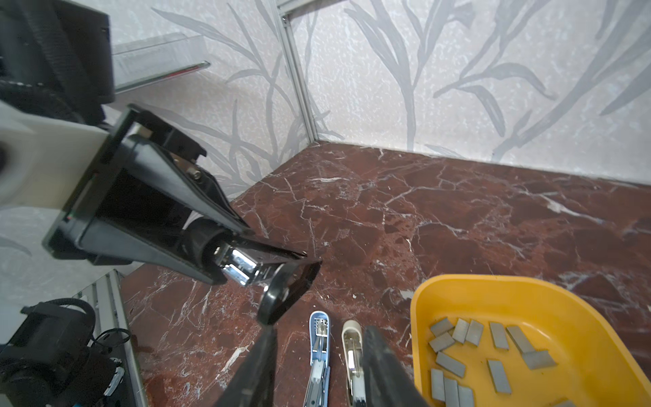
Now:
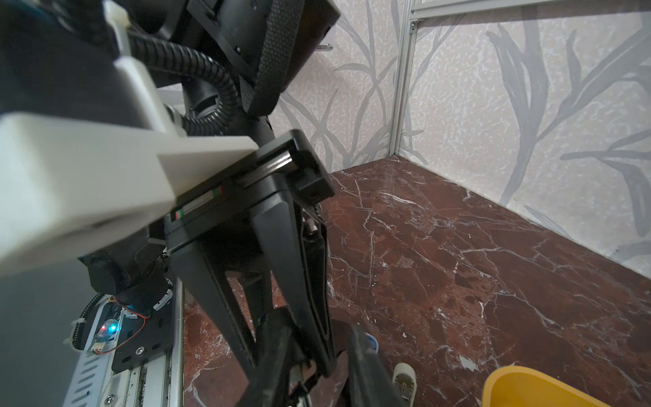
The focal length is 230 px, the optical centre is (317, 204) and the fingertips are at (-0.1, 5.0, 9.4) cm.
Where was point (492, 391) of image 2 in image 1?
[417, 304]
